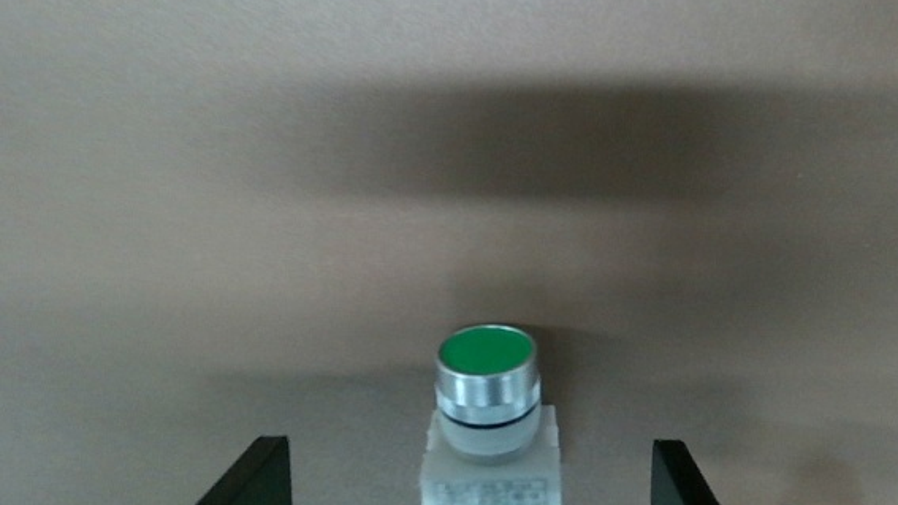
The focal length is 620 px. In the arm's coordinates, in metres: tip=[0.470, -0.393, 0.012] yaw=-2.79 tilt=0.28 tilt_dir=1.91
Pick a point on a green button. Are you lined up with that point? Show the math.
Green button: at (487, 444)
Spot straight below the gripper: (473, 452)
Offset right in the image ≈ 0.005 m
Offset up in the image ≈ 0.004 m
Image right, in the arm's axes = (cos(yaw), sin(yaw)) = (cos(-2.79), sin(-2.79)) = (-0.939, -0.344)
Image up, in the arm's axes = (-sin(yaw), cos(yaw)) = (0.344, -0.939)
Move = offset right × image right + offset up × image up = 0.005 × (-0.939, -0.344) + 0.004 × (0.344, -0.939) = (-0.003, -0.005) m
New position = tip + move = (0.470, -0.393) + (-0.003, -0.005) = (0.467, -0.398) m
Distance to move = √((-0.003)² + (-0.005)²) = 0.006 m
Lined up (within 0.02 m)? 0.006 < 0.02, so yes
